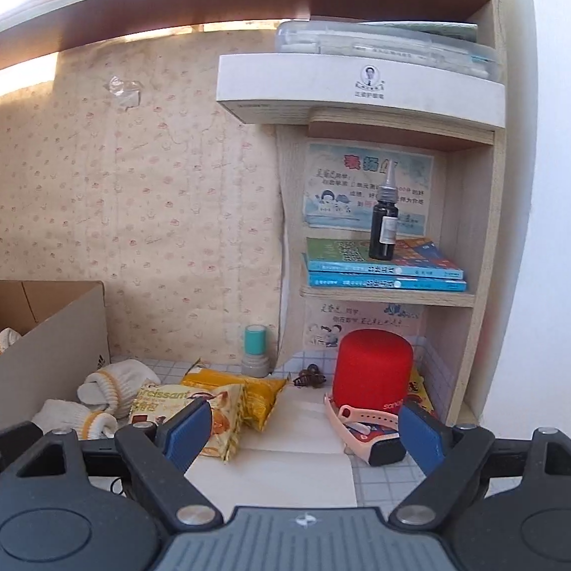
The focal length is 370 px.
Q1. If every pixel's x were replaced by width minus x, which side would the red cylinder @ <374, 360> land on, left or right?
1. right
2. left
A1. 2

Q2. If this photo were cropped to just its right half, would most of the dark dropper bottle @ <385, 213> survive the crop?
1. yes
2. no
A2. 1

